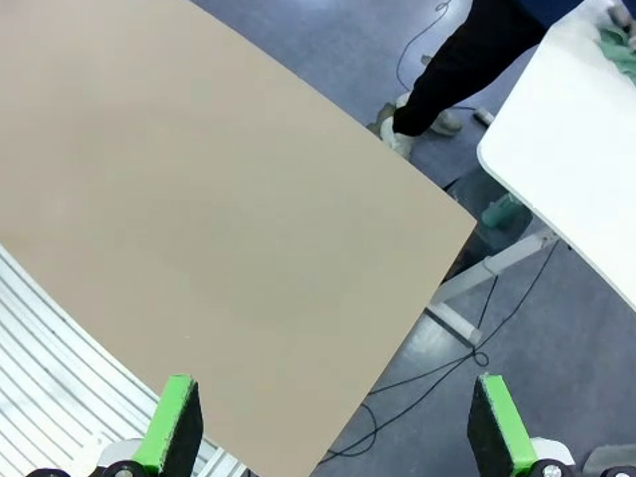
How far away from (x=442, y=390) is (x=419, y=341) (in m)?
0.21

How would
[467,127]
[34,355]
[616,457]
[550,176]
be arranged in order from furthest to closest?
1. [467,127]
2. [616,457]
3. [550,176]
4. [34,355]

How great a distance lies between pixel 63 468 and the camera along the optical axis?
2.256ft

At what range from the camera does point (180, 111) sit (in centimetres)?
82.0

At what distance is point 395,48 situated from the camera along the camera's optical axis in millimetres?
2248

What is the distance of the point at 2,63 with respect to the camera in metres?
0.77

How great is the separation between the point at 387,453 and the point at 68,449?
3.831 feet

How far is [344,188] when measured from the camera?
0.85m

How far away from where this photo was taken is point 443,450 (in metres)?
1.62

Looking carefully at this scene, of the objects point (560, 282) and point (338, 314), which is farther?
point (560, 282)

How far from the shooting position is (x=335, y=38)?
2.17 m

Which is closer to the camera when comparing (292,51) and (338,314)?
(338,314)

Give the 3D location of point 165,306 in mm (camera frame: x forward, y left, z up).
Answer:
(699, 229, -100)

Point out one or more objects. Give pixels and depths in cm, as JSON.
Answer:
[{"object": "tabletop", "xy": [160, 157], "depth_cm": 78.0}]

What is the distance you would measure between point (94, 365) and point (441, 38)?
2.30m

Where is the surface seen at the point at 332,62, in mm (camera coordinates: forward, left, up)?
(2110, -66, 800)

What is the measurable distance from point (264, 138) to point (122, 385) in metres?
0.50

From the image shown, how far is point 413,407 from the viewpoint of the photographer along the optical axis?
1.65 m
